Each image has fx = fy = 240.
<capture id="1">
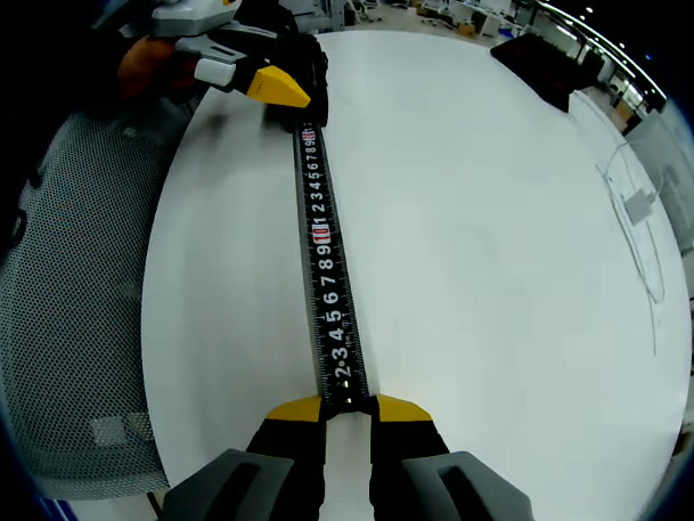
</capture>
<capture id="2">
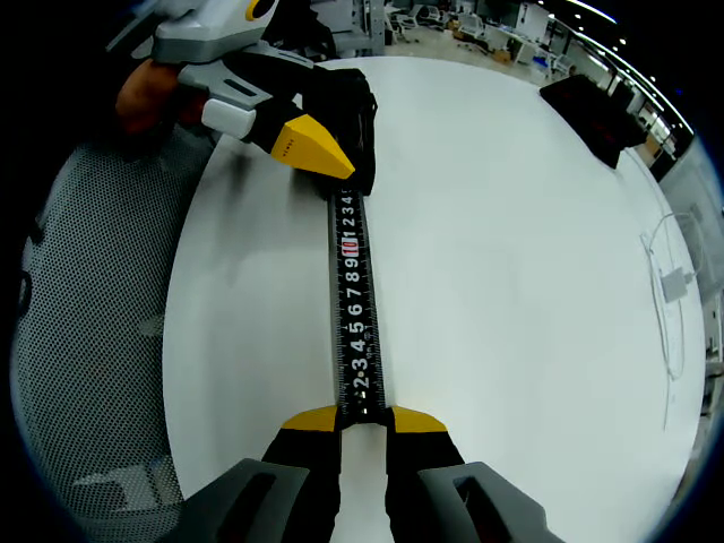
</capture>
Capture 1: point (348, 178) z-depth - 17.1 cm
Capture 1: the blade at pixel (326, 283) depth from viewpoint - 12.5 cm
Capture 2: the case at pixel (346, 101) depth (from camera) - 11.6 cm
